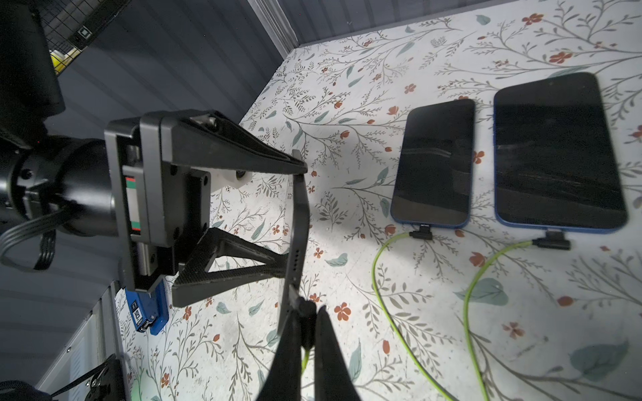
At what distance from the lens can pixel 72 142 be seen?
0.132 metres

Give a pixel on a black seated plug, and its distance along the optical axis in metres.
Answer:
(421, 235), 0.218 metres

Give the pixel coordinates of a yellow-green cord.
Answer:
(375,279)

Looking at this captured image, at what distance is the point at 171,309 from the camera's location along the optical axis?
36.6cm

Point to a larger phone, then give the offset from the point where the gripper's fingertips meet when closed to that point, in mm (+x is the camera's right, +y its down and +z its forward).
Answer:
[555,152], offset (208, -86, 96)

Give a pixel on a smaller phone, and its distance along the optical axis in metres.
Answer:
(434, 162), 0.245 metres

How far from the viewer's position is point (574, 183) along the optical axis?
0.176 m

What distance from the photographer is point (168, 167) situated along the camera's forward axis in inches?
4.65

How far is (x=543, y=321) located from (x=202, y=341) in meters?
0.354

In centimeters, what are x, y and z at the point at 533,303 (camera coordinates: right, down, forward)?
(16.0, 7.2, 16.2)

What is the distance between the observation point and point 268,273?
0.162m

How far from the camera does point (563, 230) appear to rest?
0.170 metres

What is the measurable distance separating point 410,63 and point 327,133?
0.161 m

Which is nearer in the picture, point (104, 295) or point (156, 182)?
point (156, 182)

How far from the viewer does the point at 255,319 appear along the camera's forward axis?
275 millimetres

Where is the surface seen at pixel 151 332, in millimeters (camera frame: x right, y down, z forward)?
(-250, 199, 353)

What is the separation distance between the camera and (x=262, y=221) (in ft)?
1.147

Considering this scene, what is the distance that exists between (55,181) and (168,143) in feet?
0.228

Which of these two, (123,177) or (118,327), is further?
(118,327)

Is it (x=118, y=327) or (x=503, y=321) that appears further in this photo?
(x=118, y=327)

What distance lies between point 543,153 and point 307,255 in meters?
0.246
